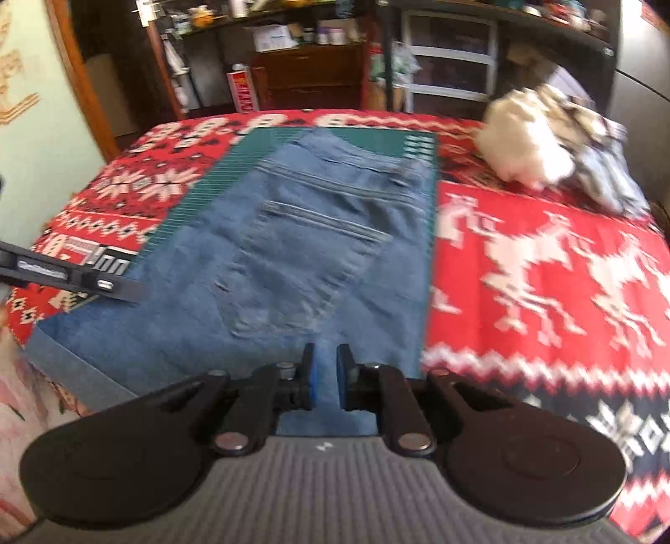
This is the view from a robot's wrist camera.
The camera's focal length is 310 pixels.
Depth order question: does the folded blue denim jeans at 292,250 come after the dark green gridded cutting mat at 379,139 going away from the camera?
No.
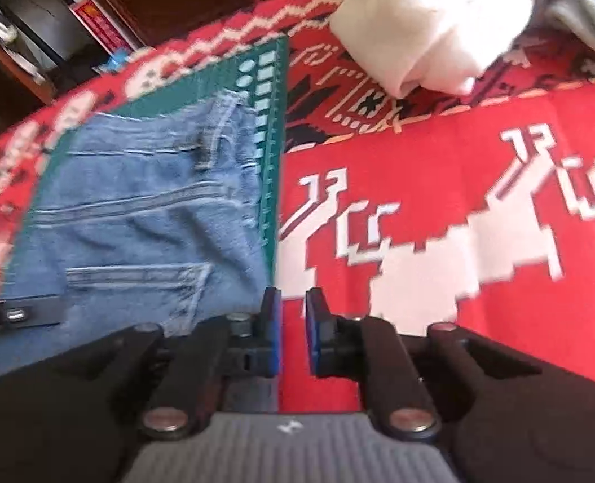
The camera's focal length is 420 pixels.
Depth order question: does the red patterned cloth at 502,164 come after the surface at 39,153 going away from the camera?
No.
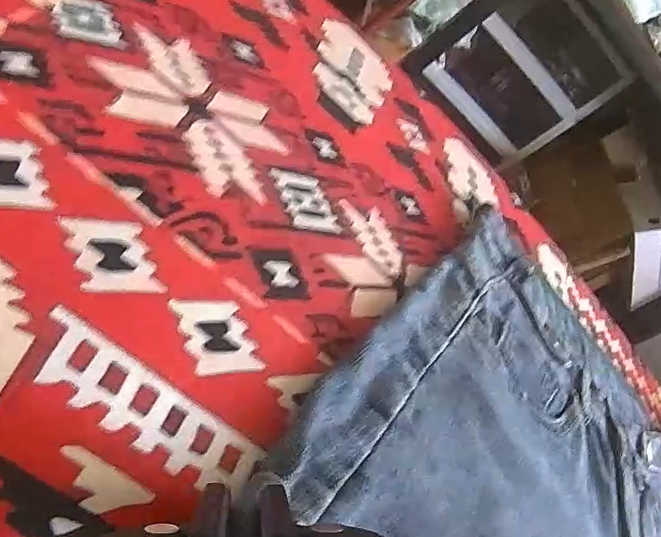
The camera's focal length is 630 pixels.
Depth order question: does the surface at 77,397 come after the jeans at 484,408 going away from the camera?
No.
